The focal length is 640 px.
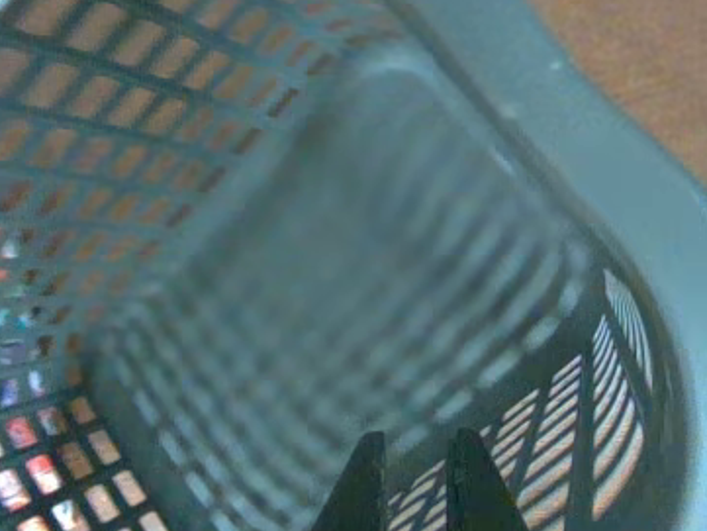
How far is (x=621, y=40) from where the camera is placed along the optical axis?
0.359 meters

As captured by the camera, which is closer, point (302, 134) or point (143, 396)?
point (302, 134)

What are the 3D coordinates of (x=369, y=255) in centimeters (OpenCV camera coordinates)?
(1.2, -0.7, 41.6)

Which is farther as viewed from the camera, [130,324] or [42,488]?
[130,324]

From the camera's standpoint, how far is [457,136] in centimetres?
38.2

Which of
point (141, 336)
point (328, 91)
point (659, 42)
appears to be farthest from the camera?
point (141, 336)

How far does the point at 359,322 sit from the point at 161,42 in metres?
0.205

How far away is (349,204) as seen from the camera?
1.373 feet

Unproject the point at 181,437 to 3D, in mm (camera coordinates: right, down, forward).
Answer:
(-124, 126, 491)

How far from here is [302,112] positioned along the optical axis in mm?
422

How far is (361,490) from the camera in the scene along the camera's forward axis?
0.076 metres

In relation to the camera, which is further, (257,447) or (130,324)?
(130,324)

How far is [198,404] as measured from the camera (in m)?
0.483

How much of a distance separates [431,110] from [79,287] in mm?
273

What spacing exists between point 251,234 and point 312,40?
0.469 ft

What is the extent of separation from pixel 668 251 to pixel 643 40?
30.2 cm

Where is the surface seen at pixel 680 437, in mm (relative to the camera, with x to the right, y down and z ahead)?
(60, 32, 111)

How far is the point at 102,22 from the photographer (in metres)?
0.300

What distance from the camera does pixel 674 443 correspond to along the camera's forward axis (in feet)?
0.370

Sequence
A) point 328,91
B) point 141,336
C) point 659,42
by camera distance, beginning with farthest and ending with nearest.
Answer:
point 141,336
point 328,91
point 659,42

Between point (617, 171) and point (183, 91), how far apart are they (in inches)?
11.73

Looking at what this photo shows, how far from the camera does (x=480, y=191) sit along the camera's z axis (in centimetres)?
37.9
